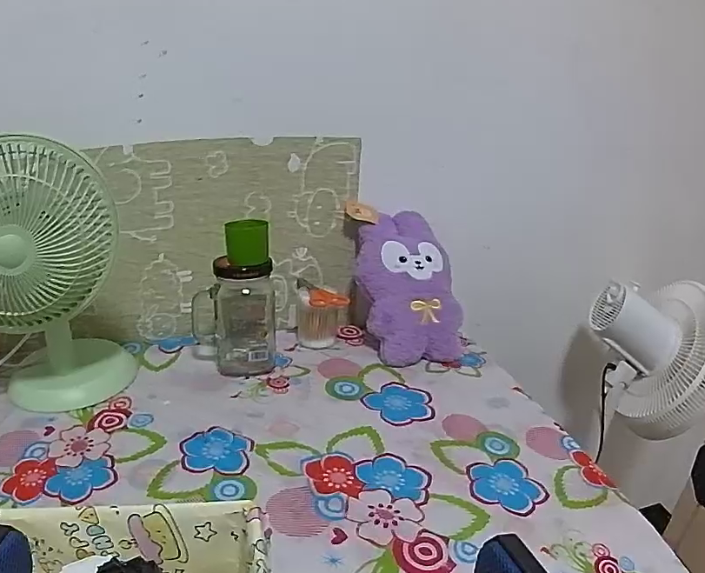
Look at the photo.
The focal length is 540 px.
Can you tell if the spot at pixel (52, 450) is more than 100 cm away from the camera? no
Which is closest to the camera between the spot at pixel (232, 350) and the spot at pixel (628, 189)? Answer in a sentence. That's the spot at pixel (232, 350).
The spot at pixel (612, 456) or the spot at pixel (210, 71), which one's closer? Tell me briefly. Going with the spot at pixel (210, 71).
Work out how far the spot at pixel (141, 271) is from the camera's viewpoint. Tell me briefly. About 69.9 cm from the camera.
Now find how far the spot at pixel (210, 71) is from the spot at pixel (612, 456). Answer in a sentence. They're about 115.6 cm apart.
